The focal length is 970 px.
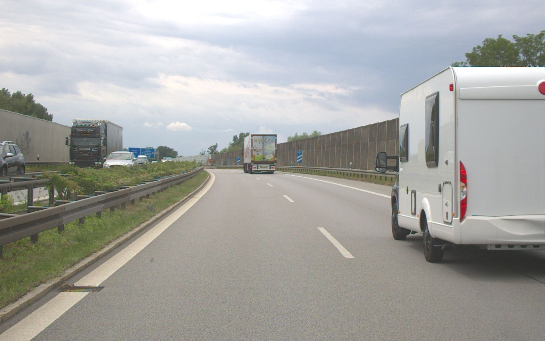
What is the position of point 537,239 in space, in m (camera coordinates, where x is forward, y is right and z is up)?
(10.73, 2.95, -0.79)

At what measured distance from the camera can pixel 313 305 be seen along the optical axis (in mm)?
9992

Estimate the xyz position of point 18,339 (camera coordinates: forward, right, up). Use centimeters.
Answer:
(797, -207, -140)

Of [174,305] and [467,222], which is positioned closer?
[174,305]

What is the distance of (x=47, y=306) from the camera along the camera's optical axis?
965cm

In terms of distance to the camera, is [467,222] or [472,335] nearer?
[472,335]

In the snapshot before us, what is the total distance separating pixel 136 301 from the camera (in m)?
10.0

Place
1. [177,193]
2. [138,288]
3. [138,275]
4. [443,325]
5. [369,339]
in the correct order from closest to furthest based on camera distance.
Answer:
[369,339] < [443,325] < [138,288] < [138,275] < [177,193]

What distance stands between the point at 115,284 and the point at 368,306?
319cm

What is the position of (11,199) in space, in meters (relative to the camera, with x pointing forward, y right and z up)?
(13.60, -3.63, -0.44)

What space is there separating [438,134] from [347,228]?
22.9 ft

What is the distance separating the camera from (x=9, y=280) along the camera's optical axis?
1034 centimetres

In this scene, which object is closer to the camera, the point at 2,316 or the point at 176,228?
the point at 2,316

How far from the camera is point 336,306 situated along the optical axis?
9824 mm

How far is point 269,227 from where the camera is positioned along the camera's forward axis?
20.6m

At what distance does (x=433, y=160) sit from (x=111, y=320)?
6570 mm

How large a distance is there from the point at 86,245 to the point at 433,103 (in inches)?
215

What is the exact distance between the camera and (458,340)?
8.05m

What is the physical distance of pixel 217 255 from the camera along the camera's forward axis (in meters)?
14.7

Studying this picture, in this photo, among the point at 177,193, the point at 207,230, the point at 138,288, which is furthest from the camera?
the point at 177,193

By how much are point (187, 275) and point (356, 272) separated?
2205mm

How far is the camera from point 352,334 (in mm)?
8275

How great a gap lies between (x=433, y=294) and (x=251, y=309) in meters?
2.24
